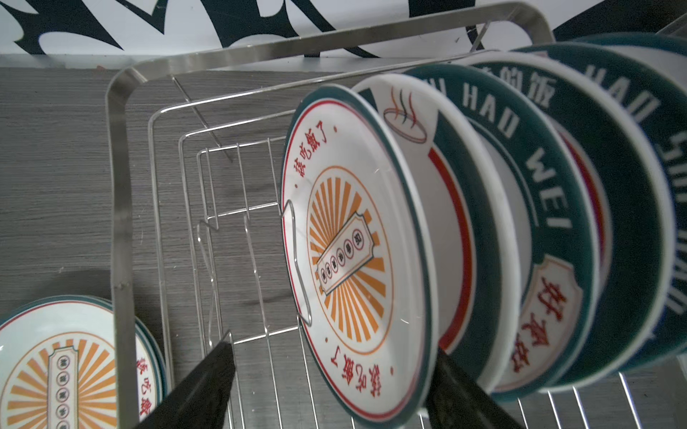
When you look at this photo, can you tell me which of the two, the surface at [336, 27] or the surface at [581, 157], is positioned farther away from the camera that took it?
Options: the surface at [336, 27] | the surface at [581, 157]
the surface at [336, 27]
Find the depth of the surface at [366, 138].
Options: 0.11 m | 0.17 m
0.11 m
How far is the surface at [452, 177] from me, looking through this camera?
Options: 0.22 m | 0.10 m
0.10 m
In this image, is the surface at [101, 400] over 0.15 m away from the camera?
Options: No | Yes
Yes
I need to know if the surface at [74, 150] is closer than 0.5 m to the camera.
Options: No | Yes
Yes
